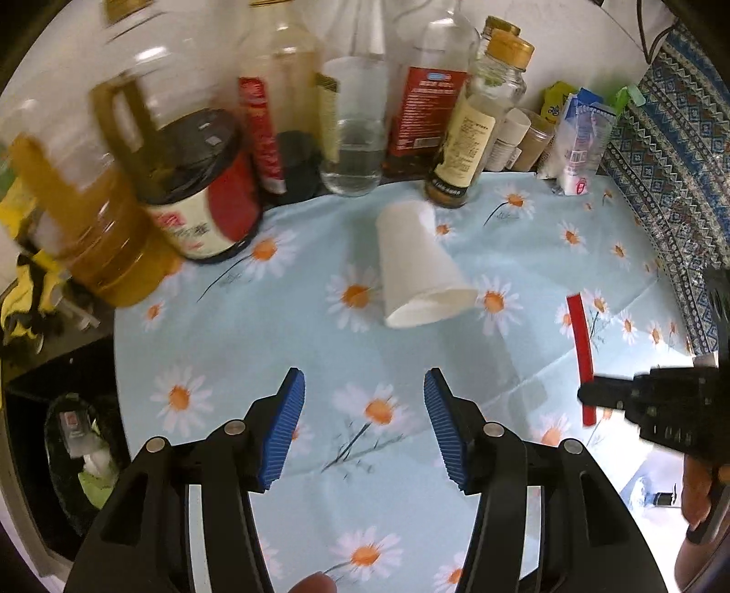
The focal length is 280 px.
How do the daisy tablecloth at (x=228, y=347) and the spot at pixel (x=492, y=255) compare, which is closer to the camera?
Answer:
The daisy tablecloth at (x=228, y=347)
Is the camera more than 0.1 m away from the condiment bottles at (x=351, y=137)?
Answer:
Yes
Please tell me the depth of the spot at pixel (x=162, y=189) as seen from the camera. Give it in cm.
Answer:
14.3 cm
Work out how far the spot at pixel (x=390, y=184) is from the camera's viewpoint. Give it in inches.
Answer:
11.5 in
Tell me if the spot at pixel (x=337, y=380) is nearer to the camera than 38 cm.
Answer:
Yes
